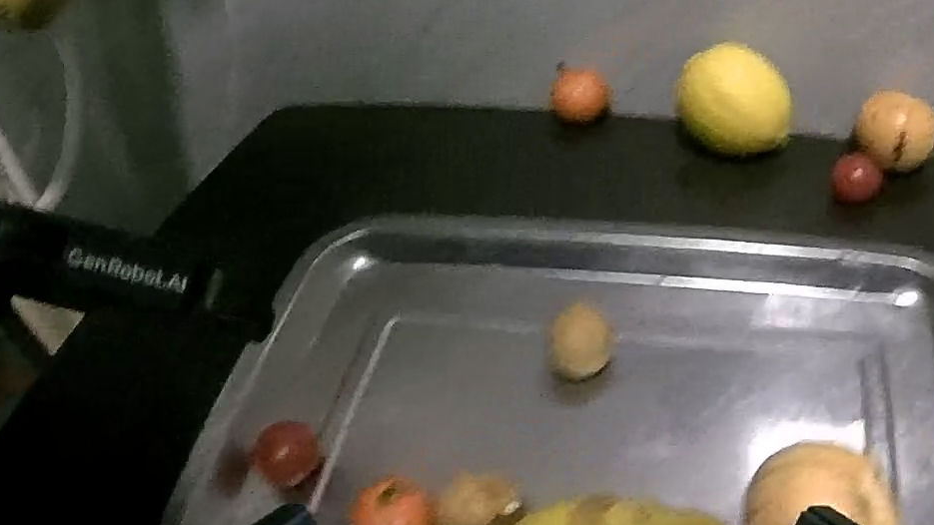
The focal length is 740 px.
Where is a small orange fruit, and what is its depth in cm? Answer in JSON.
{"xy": [579, 96], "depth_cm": 40.4}
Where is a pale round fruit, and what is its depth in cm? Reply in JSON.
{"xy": [802, 476], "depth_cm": 20.1}
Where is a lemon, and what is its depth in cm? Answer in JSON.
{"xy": [734, 98], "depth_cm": 34.0}
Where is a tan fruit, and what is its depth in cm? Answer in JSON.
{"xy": [896, 128], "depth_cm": 32.9}
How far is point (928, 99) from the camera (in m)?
0.35
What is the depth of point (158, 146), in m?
0.56
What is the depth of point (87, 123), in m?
0.56
